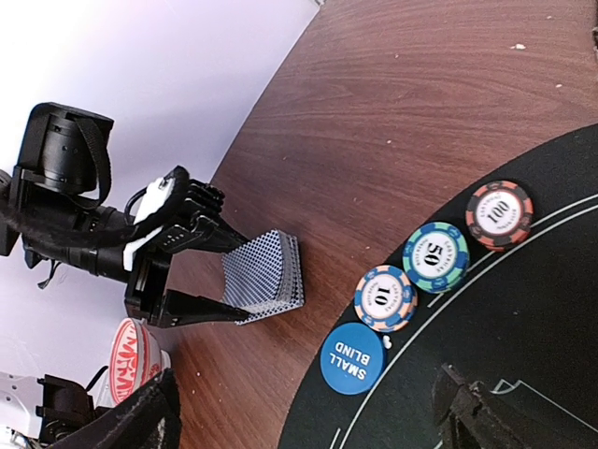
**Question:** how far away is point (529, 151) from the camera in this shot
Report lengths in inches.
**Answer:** It's 6.3 inches away.

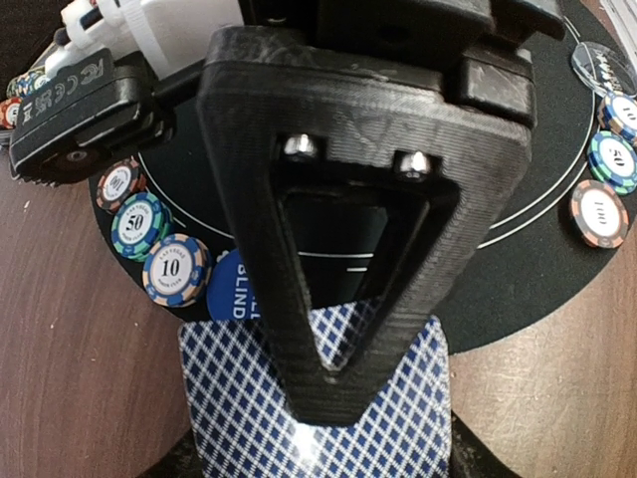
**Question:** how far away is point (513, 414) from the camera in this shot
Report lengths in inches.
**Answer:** It's 5.0 inches away.

